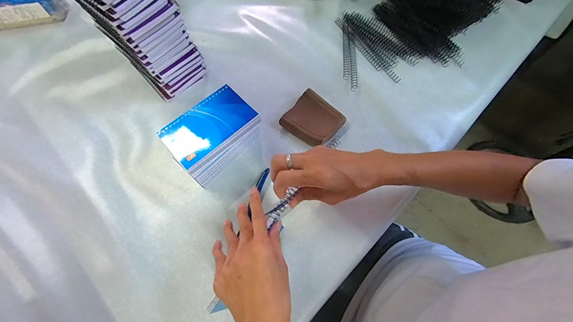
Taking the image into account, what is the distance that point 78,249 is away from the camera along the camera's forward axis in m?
0.38

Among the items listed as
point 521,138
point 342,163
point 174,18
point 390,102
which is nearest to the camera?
point 342,163

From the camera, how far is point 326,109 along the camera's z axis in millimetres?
447

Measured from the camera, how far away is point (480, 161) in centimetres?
32.9

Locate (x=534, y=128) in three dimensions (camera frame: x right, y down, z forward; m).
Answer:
(1.309, -0.172, 1.333)

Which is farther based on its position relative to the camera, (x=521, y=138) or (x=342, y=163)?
(x=521, y=138)

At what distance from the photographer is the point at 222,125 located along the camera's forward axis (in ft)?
1.23

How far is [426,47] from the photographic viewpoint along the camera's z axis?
0.51 m

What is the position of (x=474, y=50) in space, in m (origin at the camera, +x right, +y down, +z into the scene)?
(0.379, -0.222, 0.509)

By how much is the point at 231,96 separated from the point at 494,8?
0.59 metres

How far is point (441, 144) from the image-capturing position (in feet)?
1.45

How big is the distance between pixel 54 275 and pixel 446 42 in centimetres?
78.2

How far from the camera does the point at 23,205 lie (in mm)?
399

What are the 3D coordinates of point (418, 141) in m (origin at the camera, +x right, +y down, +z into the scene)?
(0.229, -0.033, 0.438)

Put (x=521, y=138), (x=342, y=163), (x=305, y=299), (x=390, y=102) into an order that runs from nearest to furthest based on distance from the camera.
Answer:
(x=342, y=163) → (x=305, y=299) → (x=390, y=102) → (x=521, y=138)

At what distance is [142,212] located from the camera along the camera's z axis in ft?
1.30

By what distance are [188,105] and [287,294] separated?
372 mm

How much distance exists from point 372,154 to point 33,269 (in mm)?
514

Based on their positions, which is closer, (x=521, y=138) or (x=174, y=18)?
(x=174, y=18)

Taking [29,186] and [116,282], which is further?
[29,186]

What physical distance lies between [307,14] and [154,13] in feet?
1.07

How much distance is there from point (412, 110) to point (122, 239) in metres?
0.52

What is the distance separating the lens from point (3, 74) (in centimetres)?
50.7
